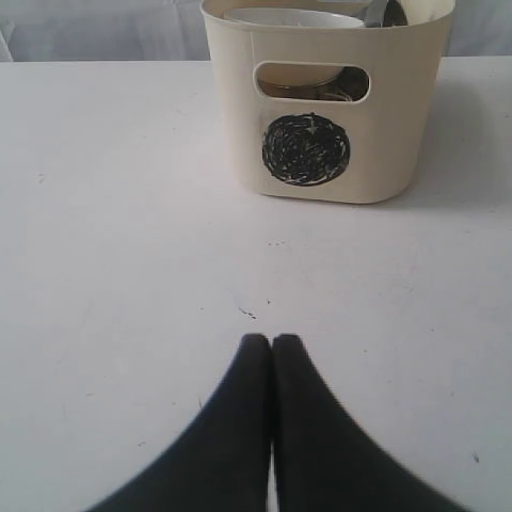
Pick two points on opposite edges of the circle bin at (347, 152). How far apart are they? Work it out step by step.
True span ≈ 15.1 cm
Opposite edges: (220, 101), (430, 101)
Span in pixels = 430 − 220 = 210 px
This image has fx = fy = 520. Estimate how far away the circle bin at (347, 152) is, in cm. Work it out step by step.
Depth = focal length × true span ÷ span in pixels = 520 × 15.1 ÷ 210 = 37.4 cm
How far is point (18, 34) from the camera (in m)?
0.76
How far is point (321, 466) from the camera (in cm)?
6.9
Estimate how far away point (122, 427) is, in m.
0.28
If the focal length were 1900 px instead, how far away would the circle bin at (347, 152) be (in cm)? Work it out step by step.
Depth = focal length × true span ÷ span in pixels = 1900 × 15.1 ÷ 210 = 136.6 cm
